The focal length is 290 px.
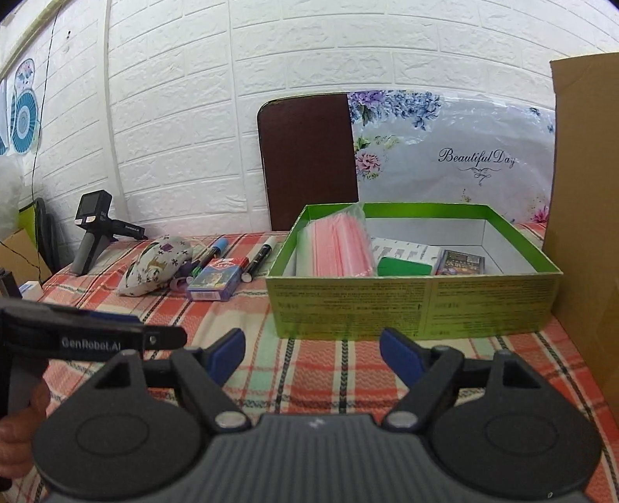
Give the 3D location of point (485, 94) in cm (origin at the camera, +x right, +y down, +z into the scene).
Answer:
(33.5, -30.9, 42.4)

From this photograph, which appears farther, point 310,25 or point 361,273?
point 310,25

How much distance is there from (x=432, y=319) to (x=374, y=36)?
48.7cm

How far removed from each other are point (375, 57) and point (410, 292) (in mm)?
440

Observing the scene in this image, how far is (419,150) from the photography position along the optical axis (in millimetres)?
467

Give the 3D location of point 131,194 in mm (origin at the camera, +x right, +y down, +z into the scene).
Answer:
(-418, -139, 583)

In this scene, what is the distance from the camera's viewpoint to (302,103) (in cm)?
46.7

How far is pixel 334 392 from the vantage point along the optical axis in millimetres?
200

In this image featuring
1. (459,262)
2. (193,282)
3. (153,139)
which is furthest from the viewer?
(153,139)

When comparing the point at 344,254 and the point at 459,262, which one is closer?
the point at 344,254

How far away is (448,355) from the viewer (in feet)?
0.275

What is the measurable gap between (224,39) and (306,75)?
186 millimetres

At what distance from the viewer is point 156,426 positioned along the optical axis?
4.7 cm

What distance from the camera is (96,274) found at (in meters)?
0.440

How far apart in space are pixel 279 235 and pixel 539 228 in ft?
1.674

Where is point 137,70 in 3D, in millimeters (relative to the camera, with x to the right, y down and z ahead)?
(-378, -403, 465)

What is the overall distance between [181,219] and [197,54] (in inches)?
14.08

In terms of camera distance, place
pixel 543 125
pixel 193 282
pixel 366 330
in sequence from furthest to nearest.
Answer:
pixel 543 125 > pixel 193 282 > pixel 366 330

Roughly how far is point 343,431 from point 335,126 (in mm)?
493

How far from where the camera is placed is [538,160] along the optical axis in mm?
432

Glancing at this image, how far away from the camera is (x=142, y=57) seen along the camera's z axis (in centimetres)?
45.2

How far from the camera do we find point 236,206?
57.1cm

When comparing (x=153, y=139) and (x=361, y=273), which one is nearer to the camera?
(x=361, y=273)
